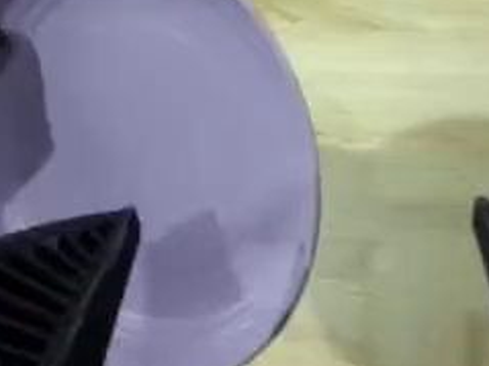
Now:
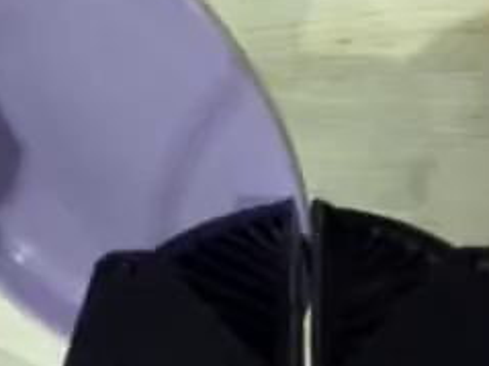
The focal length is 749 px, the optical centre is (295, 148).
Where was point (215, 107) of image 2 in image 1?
[268, 135]
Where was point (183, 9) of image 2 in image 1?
[262, 59]
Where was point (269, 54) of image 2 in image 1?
hidden
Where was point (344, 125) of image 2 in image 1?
hidden
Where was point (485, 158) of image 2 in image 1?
[427, 244]
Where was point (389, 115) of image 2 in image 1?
[348, 200]
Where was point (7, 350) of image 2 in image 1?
out of view
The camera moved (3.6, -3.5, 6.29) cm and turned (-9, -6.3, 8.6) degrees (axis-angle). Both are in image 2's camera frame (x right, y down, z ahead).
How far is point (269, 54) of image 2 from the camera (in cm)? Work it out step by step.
In image 1: hidden, so can't triangulate
Depth by eye ≈ 51.4 cm
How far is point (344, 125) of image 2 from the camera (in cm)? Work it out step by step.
In image 1: hidden, so can't triangulate
Depth by eye ≈ 46.5 cm
